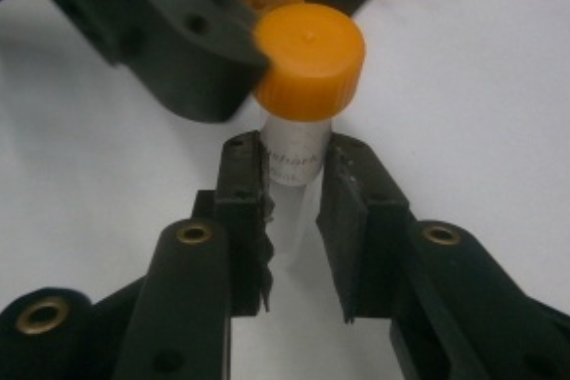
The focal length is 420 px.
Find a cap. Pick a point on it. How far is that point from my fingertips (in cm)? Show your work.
Where the fingertips would meet: pixel (284, 171), depth ≈ 11.2 cm
Cap: pixel (307, 35), depth ≈ 8.1 cm
Forward = object depth - fingertip depth = 8.1 - 11.2 = -3.1 cm
Right of the fingertips ≈ 0.2 cm
Down from the fingertips ≈ -2.8 cm
Straight-line distance = √(forward² + right² + down²) = √((-3.1)² + 0.2² + (-2.8)²) = 4.2 cm
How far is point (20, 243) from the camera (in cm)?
20.6
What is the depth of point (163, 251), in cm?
6.7
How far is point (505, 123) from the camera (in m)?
0.249
